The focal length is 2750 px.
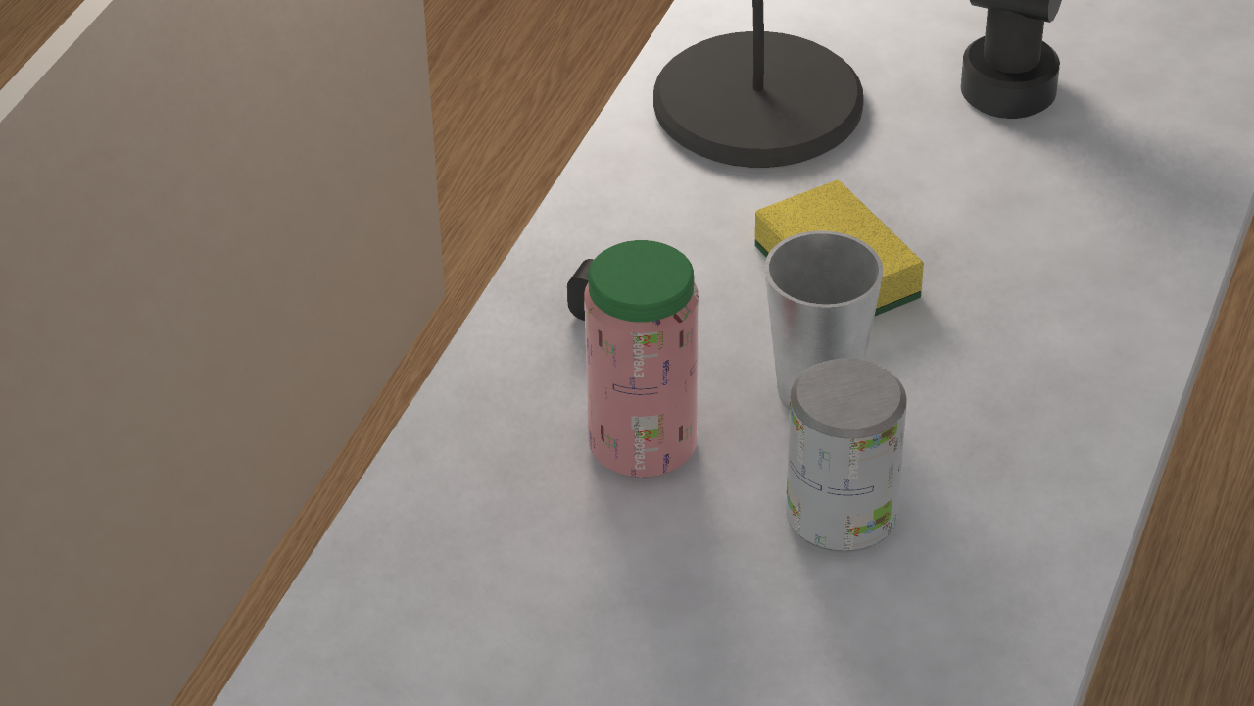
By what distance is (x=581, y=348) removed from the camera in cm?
194.6

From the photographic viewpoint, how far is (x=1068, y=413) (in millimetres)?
1890

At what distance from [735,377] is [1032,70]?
0.393 meters

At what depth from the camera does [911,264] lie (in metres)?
1.958

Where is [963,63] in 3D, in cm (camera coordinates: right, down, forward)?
(26.2, -22.6, 214.4)

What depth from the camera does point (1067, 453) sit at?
1861 millimetres

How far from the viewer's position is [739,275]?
2004 millimetres

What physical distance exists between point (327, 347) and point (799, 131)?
2.368 feet

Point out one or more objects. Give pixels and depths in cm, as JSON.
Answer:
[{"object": "jar", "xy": [642, 358], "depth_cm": 176.9}, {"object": "cup", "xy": [820, 301], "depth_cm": 189.4}]

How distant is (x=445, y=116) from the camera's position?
317.3 cm

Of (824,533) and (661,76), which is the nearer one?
(824,533)

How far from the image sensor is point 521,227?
3.019 metres

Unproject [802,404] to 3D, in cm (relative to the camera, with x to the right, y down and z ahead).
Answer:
(11.1, 3.3, 173.8)

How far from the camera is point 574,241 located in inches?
80.08

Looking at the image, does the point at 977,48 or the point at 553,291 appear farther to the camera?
the point at 977,48

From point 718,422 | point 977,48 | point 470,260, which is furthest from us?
point 470,260

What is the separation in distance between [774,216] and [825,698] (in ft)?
1.422

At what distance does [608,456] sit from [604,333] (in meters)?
0.109
